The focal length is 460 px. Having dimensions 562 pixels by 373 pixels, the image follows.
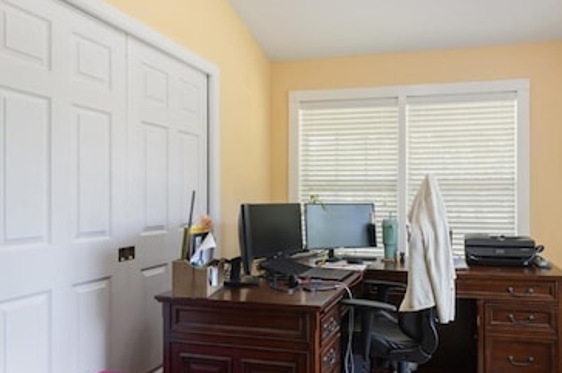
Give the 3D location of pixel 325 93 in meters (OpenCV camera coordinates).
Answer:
(0.37, -0.75, 3.77)

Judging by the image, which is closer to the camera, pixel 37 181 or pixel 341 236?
pixel 37 181

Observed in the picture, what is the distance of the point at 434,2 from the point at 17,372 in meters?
2.99

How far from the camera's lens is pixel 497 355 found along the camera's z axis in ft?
8.34

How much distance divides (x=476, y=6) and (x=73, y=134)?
2.53 metres

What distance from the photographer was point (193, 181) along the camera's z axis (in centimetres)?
288

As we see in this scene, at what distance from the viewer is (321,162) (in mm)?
3799

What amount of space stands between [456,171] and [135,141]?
7.61 feet

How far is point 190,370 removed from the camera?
1979 mm

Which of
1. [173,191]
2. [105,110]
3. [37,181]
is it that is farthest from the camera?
[173,191]

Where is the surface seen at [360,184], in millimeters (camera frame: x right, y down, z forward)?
(658, -13, 3678)

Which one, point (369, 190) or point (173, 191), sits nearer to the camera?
point (173, 191)

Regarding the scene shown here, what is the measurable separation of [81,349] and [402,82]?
2.81 metres

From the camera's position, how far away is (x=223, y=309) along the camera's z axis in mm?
1930

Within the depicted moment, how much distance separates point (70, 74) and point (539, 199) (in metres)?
3.07

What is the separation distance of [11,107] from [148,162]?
2.55 feet

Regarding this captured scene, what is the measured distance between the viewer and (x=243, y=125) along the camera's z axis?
3.43 meters

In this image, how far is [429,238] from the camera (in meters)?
1.99

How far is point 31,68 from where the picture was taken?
1.92 metres

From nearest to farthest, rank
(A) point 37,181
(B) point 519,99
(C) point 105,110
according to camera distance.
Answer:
1. (A) point 37,181
2. (C) point 105,110
3. (B) point 519,99

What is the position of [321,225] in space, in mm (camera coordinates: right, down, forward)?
(285, 270, 3051)

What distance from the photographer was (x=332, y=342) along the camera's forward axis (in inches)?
78.6

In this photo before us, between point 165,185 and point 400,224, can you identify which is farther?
point 400,224
